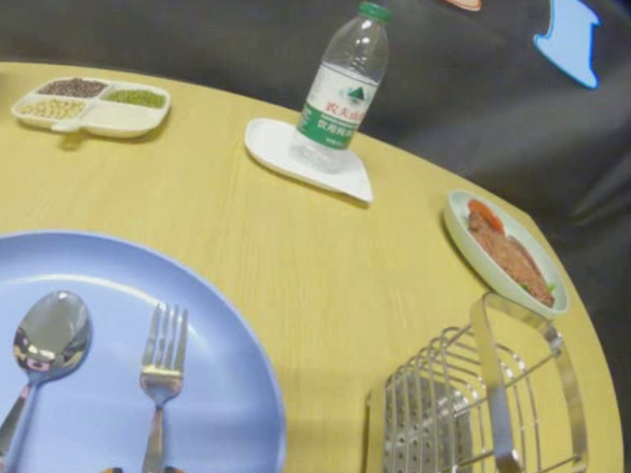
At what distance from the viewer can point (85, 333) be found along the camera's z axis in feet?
0.565

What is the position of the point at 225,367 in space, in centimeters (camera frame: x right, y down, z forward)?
(-4.2, 7.4, 18.9)

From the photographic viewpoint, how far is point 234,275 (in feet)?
0.889

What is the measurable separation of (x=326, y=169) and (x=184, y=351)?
30.9cm

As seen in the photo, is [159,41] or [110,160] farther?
[159,41]

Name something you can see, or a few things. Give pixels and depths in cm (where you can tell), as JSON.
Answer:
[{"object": "checked handle", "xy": [23, 398], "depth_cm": 13.0}, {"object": "silver wire cutlery holder", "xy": [460, 436]}, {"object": "matching steel fork", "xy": [158, 398], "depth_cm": 16.4}]

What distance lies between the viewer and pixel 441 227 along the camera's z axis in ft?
1.538

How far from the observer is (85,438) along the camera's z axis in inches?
5.28

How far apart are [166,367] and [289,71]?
607mm

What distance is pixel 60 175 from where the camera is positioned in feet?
0.941

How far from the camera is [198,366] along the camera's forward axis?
0.615ft

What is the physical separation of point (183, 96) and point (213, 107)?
4.9 centimetres

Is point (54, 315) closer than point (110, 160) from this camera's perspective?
Yes

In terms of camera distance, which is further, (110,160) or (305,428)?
(110,160)

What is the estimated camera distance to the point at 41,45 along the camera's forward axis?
545 millimetres

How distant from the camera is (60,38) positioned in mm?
545

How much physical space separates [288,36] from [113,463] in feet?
2.246

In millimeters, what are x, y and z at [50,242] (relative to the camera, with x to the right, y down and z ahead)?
(-146, -1, 195)
